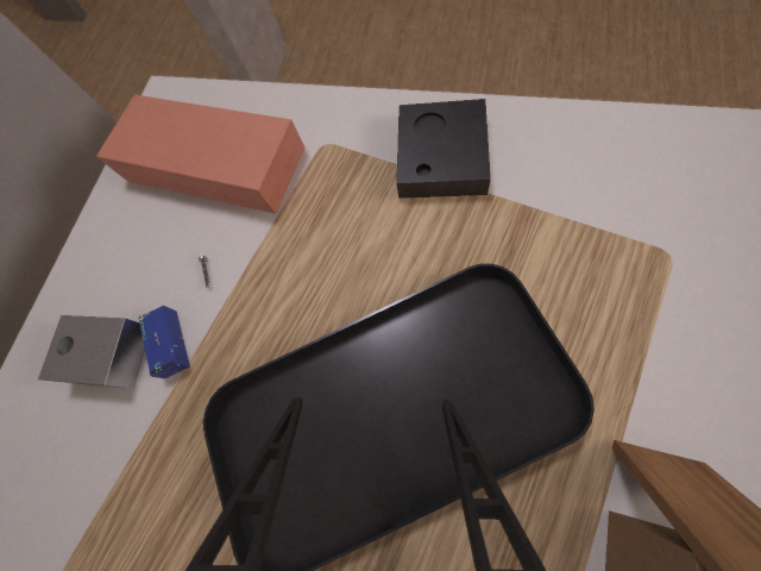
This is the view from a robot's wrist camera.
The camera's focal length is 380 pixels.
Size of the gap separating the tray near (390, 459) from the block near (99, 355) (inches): 3.2 inches
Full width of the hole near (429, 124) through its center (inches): 1.1 inches
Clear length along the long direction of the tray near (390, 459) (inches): 10.3 inches
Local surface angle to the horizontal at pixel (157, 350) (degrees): 0°
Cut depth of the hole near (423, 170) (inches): 0.3 inches
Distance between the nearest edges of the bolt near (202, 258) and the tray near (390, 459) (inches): 3.7 inches
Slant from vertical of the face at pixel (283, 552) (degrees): 90°
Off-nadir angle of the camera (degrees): 21°
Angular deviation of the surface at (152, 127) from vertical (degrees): 90°
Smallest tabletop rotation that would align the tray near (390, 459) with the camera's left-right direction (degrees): 24°
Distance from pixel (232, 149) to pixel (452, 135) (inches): 7.8 inches
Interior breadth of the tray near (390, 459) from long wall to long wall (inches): 5.4 inches
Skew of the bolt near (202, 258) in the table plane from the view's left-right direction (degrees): 71°
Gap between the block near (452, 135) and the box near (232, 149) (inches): 3.8 inches
